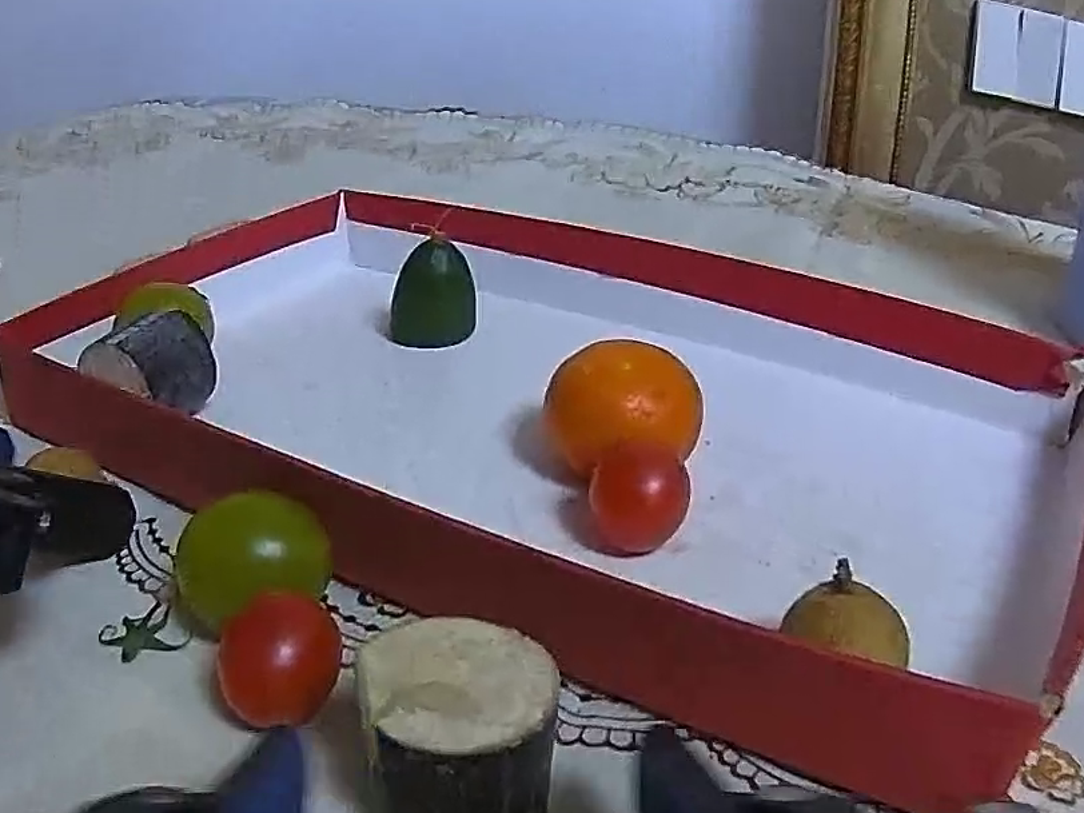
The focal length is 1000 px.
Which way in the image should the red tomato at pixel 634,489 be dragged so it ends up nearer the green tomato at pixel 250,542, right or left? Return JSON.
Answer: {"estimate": "left"}
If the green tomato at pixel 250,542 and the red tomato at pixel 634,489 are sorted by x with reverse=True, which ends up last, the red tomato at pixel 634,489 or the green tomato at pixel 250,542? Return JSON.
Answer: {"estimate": "the green tomato"}
